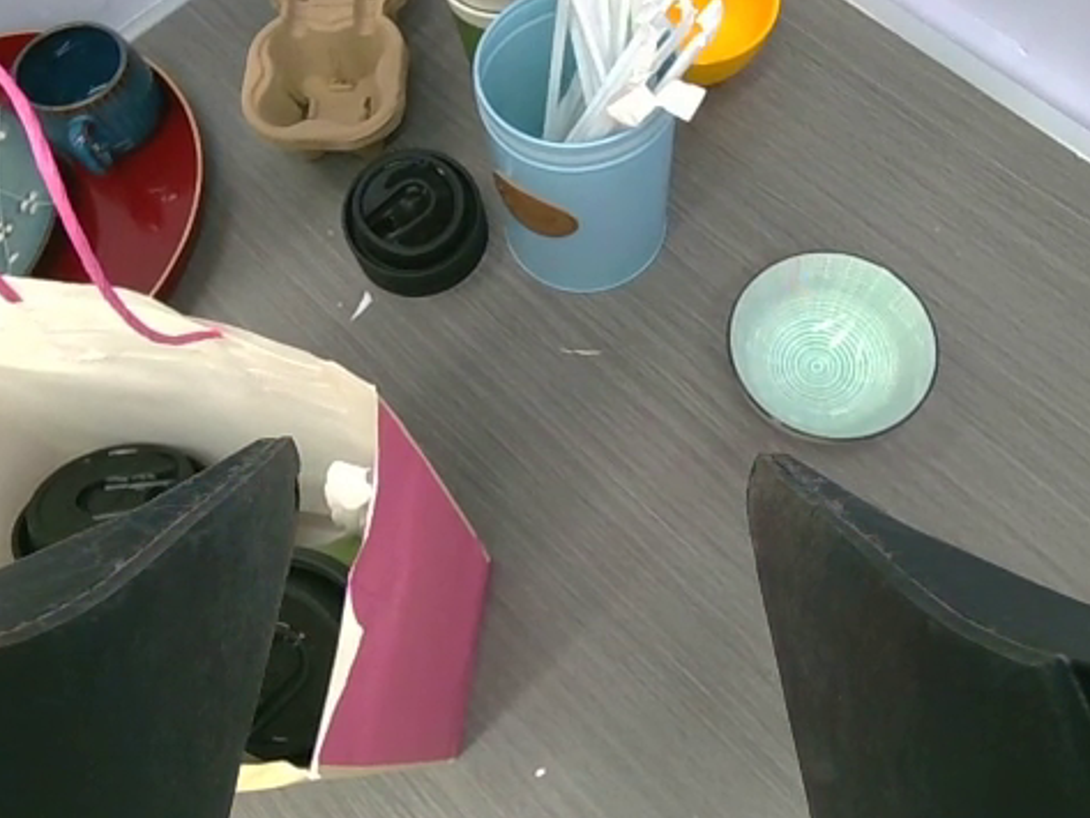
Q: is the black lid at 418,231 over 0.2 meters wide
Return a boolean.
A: false
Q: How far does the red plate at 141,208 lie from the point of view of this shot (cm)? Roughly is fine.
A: 62
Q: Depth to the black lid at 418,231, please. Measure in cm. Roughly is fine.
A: 55
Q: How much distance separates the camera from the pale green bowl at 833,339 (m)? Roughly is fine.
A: 0.52
